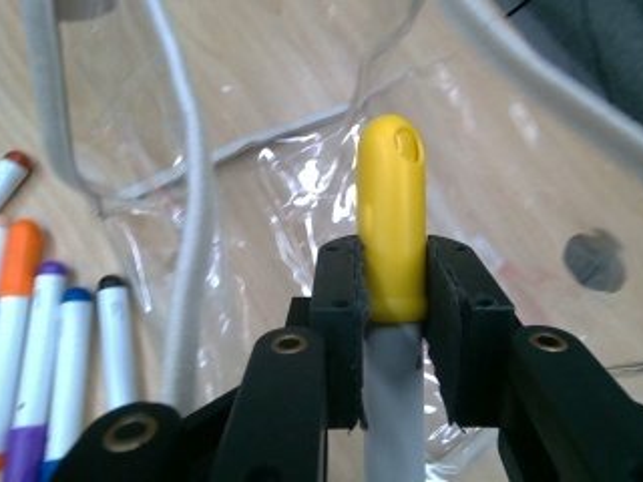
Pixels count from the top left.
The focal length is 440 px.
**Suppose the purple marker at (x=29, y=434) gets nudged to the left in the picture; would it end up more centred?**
no

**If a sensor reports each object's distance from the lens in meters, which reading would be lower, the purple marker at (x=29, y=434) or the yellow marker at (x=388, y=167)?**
the yellow marker

